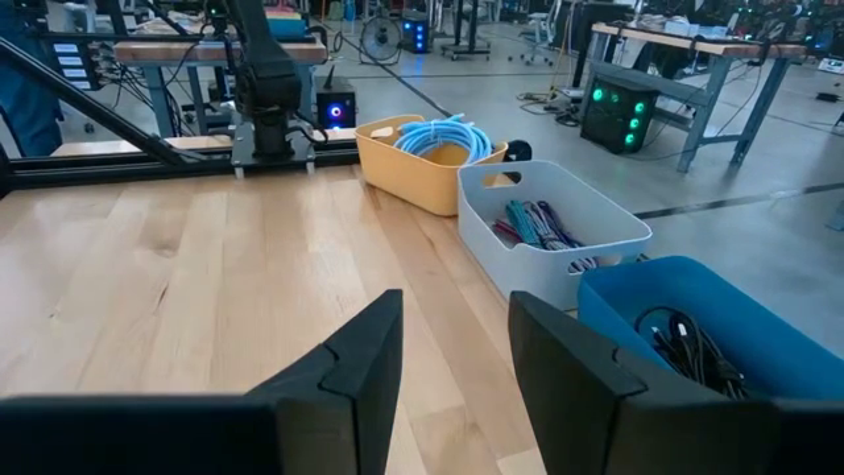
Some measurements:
left-right and up-down from the gripper's centerline to the blue bin at [786, 364]: 27 centimeters right, then 15 centimeters down
fingertip plane to the white bin at [522, 268]: 25 centimeters
tool tip to the blue bin at [786, 364] along axis: 17 centimeters
the white bin at [522, 268] left-right offset relative to the gripper: 8 centimeters right
